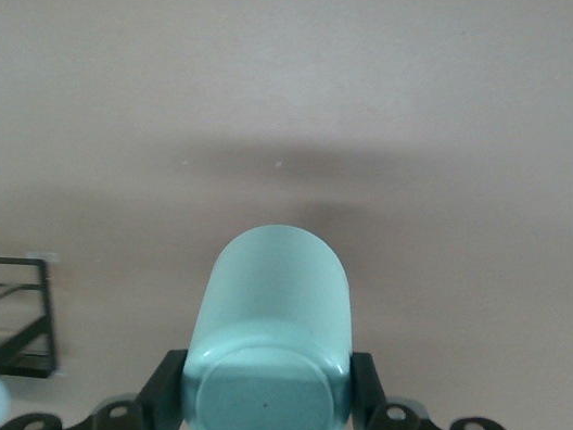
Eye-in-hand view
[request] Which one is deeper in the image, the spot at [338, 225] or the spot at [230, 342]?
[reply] spot at [338, 225]
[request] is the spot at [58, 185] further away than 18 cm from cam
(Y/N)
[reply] Y.
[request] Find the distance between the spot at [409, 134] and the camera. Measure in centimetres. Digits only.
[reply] 38.0
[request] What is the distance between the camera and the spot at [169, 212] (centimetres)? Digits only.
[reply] 41.2
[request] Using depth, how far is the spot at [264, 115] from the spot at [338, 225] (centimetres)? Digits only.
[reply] 12.4
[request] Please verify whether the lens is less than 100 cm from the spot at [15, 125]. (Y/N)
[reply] Y.
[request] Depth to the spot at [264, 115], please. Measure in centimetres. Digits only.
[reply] 38.5
